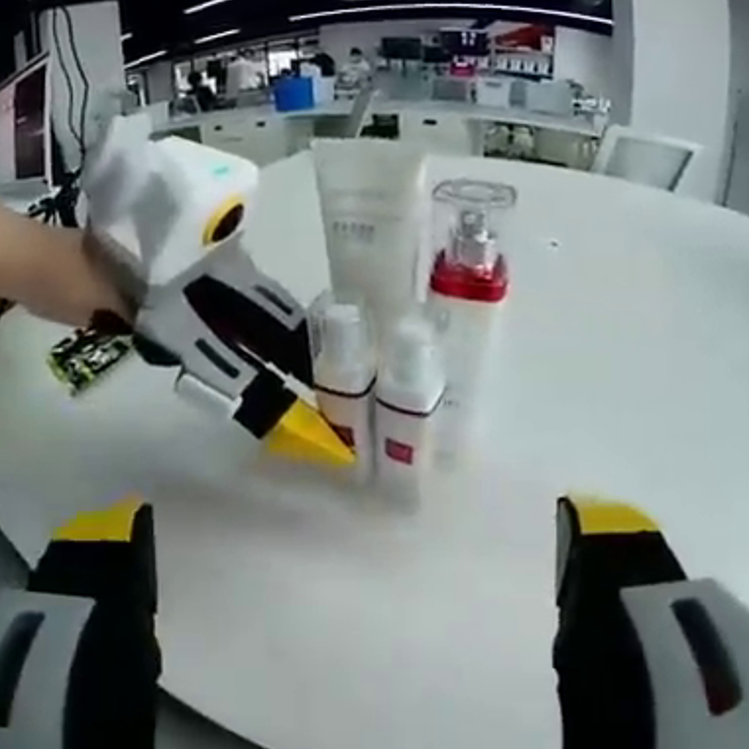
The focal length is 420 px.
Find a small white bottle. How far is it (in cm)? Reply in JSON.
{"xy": [345, 372], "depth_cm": 19.1}
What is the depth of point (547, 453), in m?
0.249
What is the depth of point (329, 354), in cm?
18.9
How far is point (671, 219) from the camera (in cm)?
64.3
